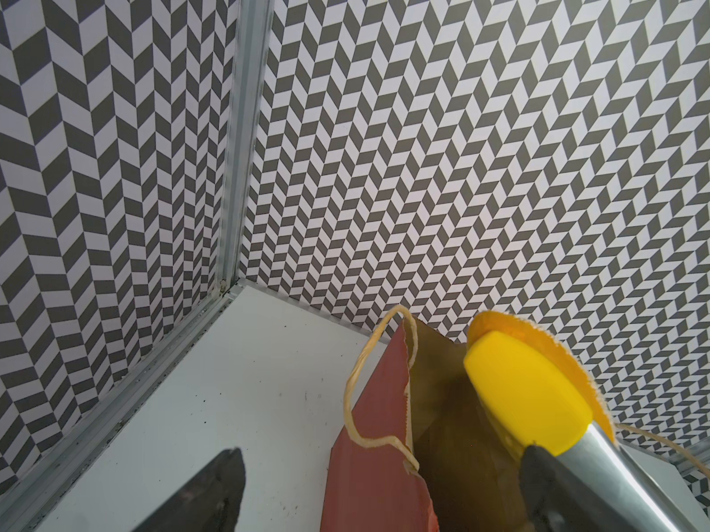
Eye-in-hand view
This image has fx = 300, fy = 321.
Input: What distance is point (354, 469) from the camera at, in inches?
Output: 11.0
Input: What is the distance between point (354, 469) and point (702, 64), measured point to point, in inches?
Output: 23.3
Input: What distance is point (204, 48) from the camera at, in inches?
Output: 13.6
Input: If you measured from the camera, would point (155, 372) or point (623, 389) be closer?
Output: point (155, 372)
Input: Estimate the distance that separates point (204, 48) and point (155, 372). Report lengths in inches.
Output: 16.0
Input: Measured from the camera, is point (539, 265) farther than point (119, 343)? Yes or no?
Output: yes
